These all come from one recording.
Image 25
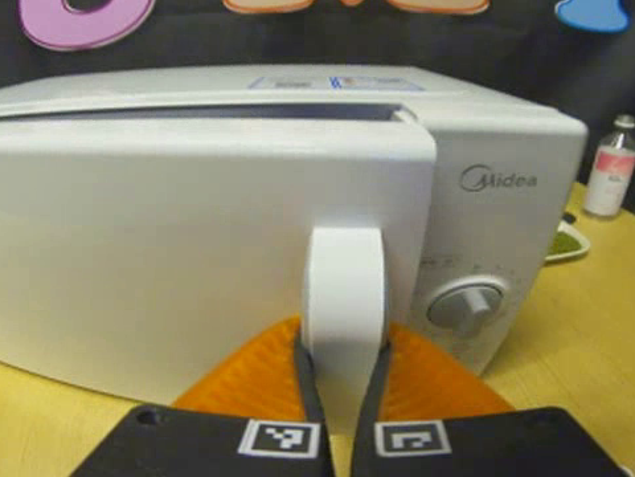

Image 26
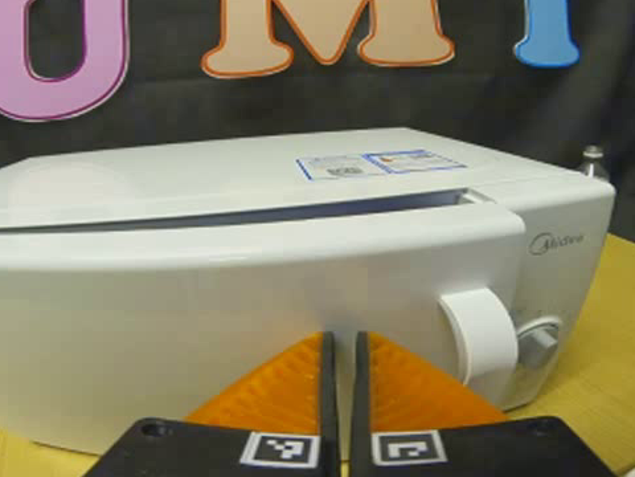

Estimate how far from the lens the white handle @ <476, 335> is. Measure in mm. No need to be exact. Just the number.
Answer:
143
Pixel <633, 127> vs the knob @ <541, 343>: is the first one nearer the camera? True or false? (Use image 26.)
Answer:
False.
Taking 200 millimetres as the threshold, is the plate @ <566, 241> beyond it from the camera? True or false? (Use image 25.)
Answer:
True.
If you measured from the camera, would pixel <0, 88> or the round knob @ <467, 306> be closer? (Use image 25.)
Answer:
round knob @ <467, 306>
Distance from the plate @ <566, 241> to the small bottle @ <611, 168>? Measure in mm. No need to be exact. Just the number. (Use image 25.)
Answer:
150
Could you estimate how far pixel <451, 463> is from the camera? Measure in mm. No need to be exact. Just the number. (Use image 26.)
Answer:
67
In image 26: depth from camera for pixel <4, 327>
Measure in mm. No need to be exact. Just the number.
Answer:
136
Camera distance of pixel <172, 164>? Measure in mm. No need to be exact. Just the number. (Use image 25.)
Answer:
123
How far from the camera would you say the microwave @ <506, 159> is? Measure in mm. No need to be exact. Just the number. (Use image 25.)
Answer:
152
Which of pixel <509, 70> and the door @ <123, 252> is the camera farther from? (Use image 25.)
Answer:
pixel <509, 70>
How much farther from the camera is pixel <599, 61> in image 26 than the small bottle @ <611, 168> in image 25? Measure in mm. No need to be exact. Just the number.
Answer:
88
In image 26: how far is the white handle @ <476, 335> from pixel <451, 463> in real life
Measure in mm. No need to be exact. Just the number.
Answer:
83
